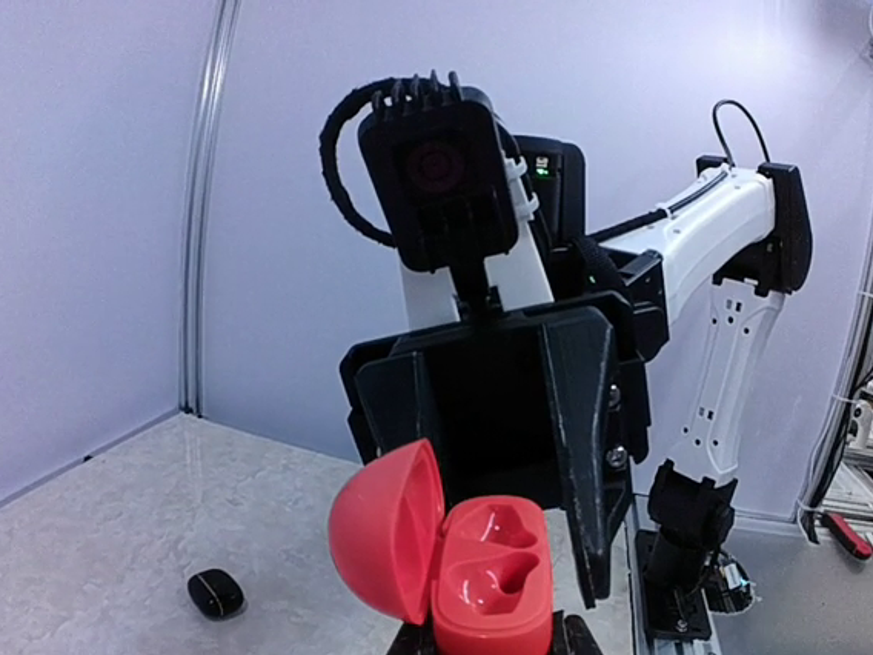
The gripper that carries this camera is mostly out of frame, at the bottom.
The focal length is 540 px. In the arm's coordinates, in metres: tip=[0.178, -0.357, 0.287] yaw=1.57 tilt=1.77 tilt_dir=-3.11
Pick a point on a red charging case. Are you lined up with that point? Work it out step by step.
Red charging case: pixel (474, 569)
Where the gripper would land if lowered straight down: (490, 638)
Offset right in the picture: about -0.005 m
Offset up in the picture: about -0.005 m, after correcting for the viewing angle (in raw pixels, the point is above the landing spot)
Picture right, in the arm's axes = (cos(yaw), sin(yaw)) = (cos(1.57), sin(1.57)) = (0.001, 1.000)
Picture up, in the arm's axes = (-sin(yaw), cos(yaw)) = (-1.000, 0.001)
Move = offset right * picture right + offset up * picture up = -0.005 * (0.001, 1.000) + (-0.005) * (-1.000, 0.001) = (0.005, -0.005) m
New position = tip + move = (0.178, -0.357) + (0.005, -0.005) = (0.183, -0.362) m
Distance to move = sqrt(0.005^2 + (-0.005)^2) = 0.007 m
Lined up (within 0.02 m)? 0.007 < 0.02, so yes
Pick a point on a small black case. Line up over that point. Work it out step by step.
Small black case: pixel (217, 595)
Where the gripper would land if lowered straight down: (490, 638)
Offset right in the picture: about -0.204 m
Offset up in the picture: about 0.268 m
Picture right, in the arm's axes = (cos(yaw), sin(yaw)) = (cos(1.57), sin(1.57)) = (0.001, 1.000)
Picture up, in the arm's axes = (-sin(yaw), cos(yaw)) = (-1.000, 0.001)
Move = offset right * picture right + offset up * picture up = -0.204 * (0.001, 1.000) + 0.268 * (-1.000, 0.001) = (-0.268, -0.204) m
New position = tip + move = (0.178, -0.357) + (-0.268, -0.204) = (-0.090, -0.561) m
Distance to move = sqrt((-0.268)^2 + (-0.204)^2) = 0.337 m
Lined up already (within 0.02 m)? 0.337 >= 0.02, so no
